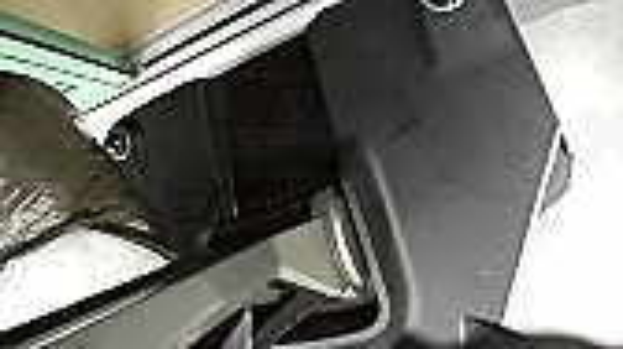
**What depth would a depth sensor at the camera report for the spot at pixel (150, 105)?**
The estimated depth of the spot at pixel (150, 105) from the camera is 551 millimetres.

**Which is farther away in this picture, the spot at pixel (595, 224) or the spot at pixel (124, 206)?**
Between the spot at pixel (595, 224) and the spot at pixel (124, 206), the object deeper in the scene is the spot at pixel (595, 224).

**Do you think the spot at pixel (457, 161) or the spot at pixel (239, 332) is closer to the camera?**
Comparing how far the spot at pixel (457, 161) and the spot at pixel (239, 332) are from the camera, the nearer is the spot at pixel (239, 332).

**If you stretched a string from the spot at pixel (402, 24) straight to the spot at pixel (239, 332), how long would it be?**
The spot at pixel (402, 24) and the spot at pixel (239, 332) sit about 400 millimetres from each other.

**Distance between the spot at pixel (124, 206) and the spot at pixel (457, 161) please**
Straight-line distance, the spot at pixel (124, 206) to the spot at pixel (457, 161): 348 millimetres.

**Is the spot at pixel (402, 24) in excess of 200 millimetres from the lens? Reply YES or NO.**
YES

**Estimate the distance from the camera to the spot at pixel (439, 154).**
From the look of it, the spot at pixel (439, 154) is 376 millimetres from the camera.

